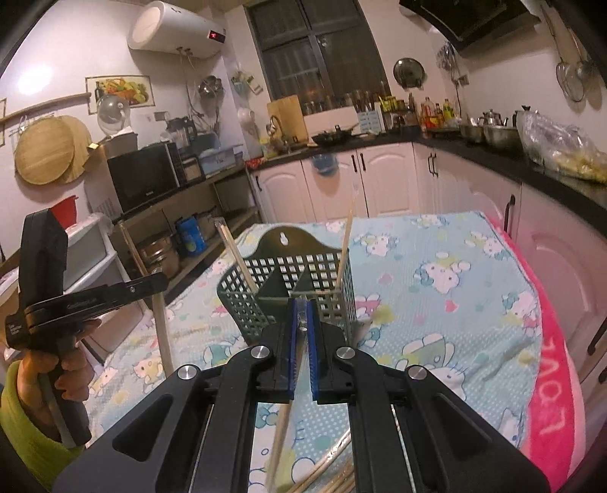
Query: how far is it the spot at pixel (123, 370) to the green lattice-walled holder @ (323, 300)
In cm, please.
Result: approximately 43.1 centimetres
Query: how far is it the spot at pixel (174, 336) to the spot at pixel (328, 75)
In cm, please.
Result: approximately 237.8 centimetres
Query: how far is it the spot at pixel (259, 148) to the spot at pixel (161, 94)
In cm, please.
Result: approximately 112.2 centimetres
Query: how far is it the spot at pixel (448, 194) to the spot at pixel (310, 213)
In cm, please.
Result: approximately 109.1 centimetres
Query: How much deeper does the spot at pixel (310, 213) sit in the image than the green lattice-walled holder @ (323, 300), in cm?
Result: approximately 155.6 centimetres
Query: From where the camera sits, does the spot at pixel (328, 75) lie nearer than the spot at pixel (123, 370)?
Result: nope
Query: Report the depth value at the spot at pixel (161, 94). In cm, please.
Result: approximately 124.0 centimetres
